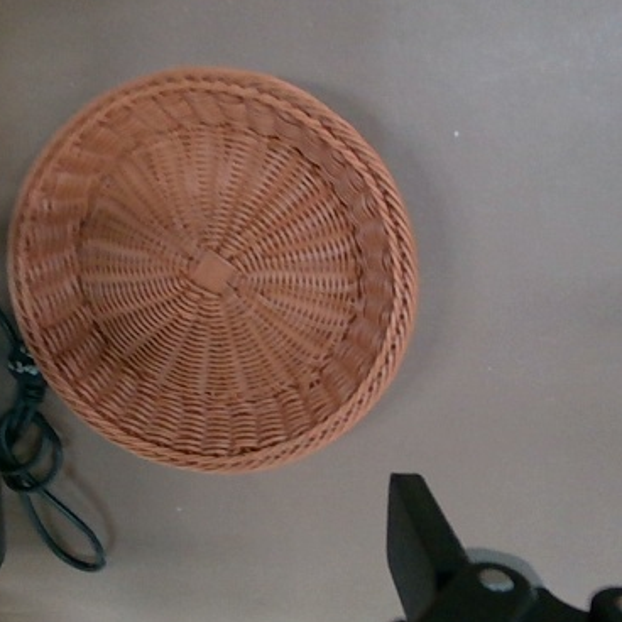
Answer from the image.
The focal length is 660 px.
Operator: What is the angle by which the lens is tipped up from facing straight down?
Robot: ~17 deg
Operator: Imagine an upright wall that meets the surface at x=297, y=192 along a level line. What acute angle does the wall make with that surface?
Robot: ~86 deg
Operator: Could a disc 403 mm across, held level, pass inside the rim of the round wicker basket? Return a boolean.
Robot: False
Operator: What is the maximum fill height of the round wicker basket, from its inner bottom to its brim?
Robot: ~43 mm
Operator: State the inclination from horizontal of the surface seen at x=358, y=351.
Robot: ~57 deg
